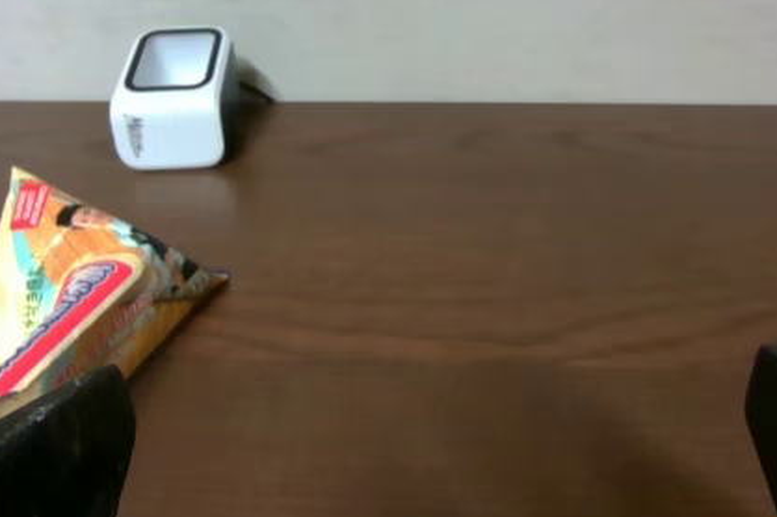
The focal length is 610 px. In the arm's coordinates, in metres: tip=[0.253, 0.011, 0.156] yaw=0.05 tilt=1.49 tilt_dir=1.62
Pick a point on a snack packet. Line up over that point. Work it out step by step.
Snack packet: pixel (88, 289)
Going straight down, the gripper lands: below the picture
Error right in the picture ≈ -0.166 m
Error up in the picture ≈ 0.163 m
Picture right, in the arm's axes = (cos(yaw), sin(yaw)) = (cos(0.05), sin(0.05)) = (0.999, 0.050)
Picture up, in the arm's axes = (-sin(yaw), cos(yaw)) = (-0.050, 0.999)
Move = error right · picture right + error up · picture up = -0.166 · (0.999, 0.050) + 0.163 · (-0.050, 0.999) = (-0.174, 0.155) m
Goal = tip + move = (0.253, 0.011) + (-0.174, 0.155) = (0.079, 0.166) m
Distance to move = √((-0.174)² + 0.155²) = 0.233 m
Lined up already (within 0.02 m)? 0.233 ≥ 0.02, so no
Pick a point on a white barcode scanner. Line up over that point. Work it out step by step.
White barcode scanner: pixel (175, 99)
Going straight down, the gripper lands: below the picture
Error right in the picture ≈ -0.200 m
Error up in the picture ≈ 0.374 m
Picture right, in the arm's axes = (cos(yaw), sin(yaw)) = (cos(0.05), sin(0.05)) = (0.999, 0.050)
Picture up, in the arm's axes = (-sin(yaw), cos(yaw)) = (-0.050, 0.999)
Move = error right · picture right + error up · picture up = -0.200 · (0.999, 0.050) + 0.374 · (-0.050, 0.999) = (-0.218, 0.364) m
Goal = tip + move = (0.253, 0.011) + (-0.218, 0.364) = (0.035, 0.375) m
Distance to move = √((-0.218)² + 0.364²) = 0.424 m
Lined up already (within 0.02 m)? 0.424 ≥ 0.02, so no
